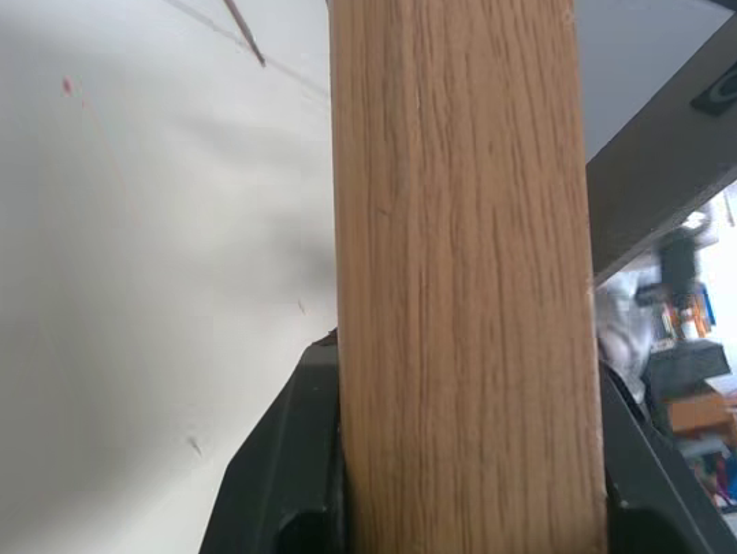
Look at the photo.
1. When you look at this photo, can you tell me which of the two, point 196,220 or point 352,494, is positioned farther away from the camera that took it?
Probably point 196,220.
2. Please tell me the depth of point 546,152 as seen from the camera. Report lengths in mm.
Roughly 64 mm from the viewpoint.
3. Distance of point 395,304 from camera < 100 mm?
yes
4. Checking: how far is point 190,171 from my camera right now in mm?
Looks like 292 mm.
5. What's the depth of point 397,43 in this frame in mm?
I'd say 65 mm.
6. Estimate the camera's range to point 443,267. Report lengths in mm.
61 mm, roughly.
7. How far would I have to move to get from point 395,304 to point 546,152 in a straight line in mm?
Around 26 mm, point to point.
